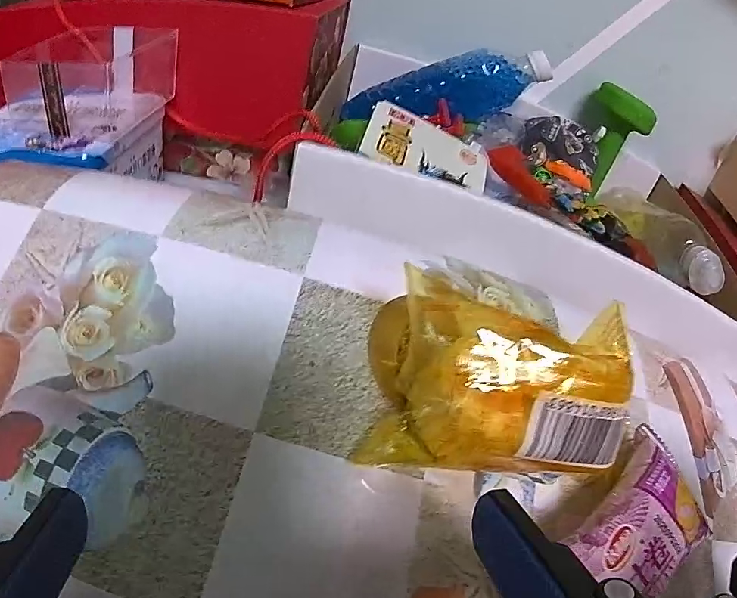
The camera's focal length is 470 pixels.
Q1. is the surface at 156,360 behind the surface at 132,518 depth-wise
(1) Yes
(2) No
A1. (1) Yes

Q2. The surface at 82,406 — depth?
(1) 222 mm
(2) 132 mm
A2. (2) 132 mm

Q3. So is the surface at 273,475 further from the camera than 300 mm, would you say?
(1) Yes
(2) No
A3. (2) No

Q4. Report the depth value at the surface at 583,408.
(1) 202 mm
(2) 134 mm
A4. (2) 134 mm

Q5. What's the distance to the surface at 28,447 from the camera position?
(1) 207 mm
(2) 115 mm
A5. (2) 115 mm

